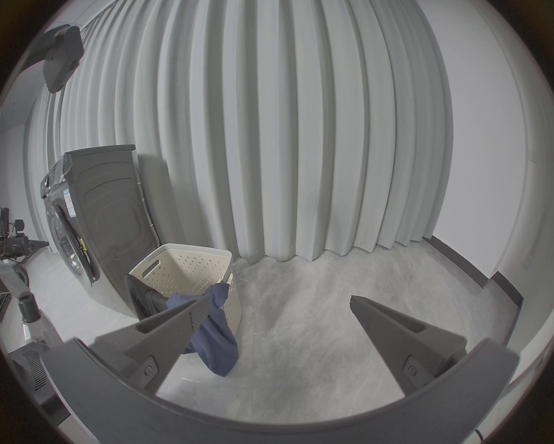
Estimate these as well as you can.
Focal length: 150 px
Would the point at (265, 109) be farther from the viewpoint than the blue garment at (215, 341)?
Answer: Yes.
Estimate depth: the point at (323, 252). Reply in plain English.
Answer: The point at (323, 252) sits about 108.1 cm away.
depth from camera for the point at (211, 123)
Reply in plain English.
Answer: It's roughly 63.8 cm from the lens.
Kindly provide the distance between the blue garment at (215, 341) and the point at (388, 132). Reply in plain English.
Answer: That's roughly 125.0 cm.
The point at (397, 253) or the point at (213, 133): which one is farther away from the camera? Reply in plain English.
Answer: I'd go with the point at (397, 253).
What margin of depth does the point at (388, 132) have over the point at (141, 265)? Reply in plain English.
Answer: By about 23.6 cm.
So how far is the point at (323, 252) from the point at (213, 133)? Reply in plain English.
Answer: roughly 103.8 cm
